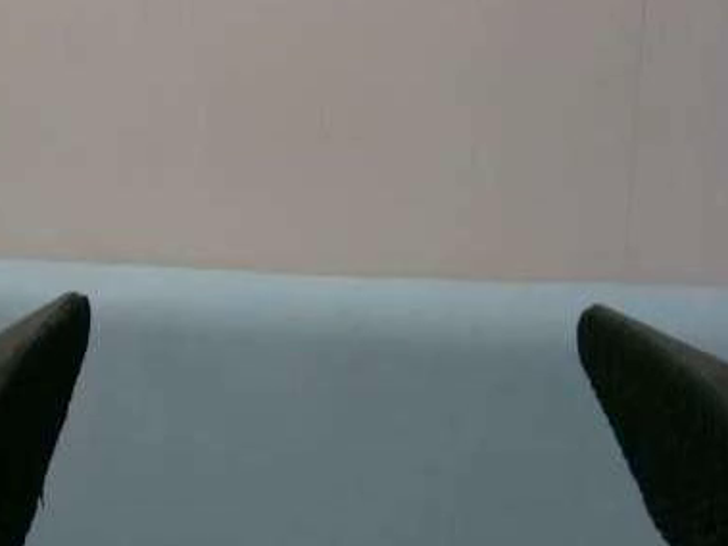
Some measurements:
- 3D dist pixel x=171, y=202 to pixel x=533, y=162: 44.3 centimeters
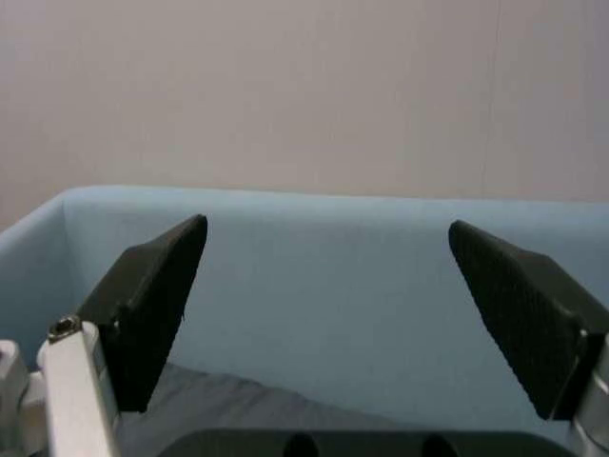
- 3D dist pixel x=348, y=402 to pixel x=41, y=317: 86.6 centimeters
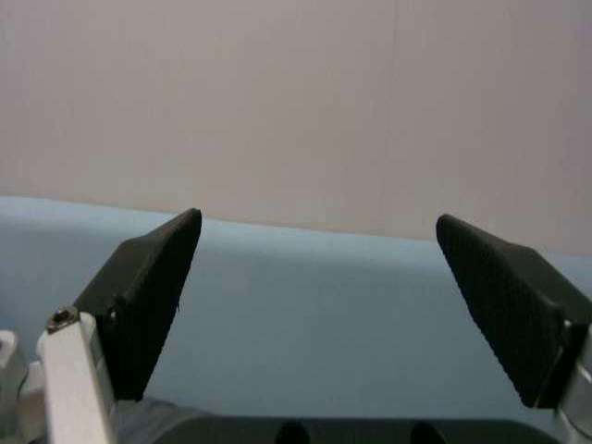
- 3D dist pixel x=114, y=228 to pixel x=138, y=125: 21.5 centimeters
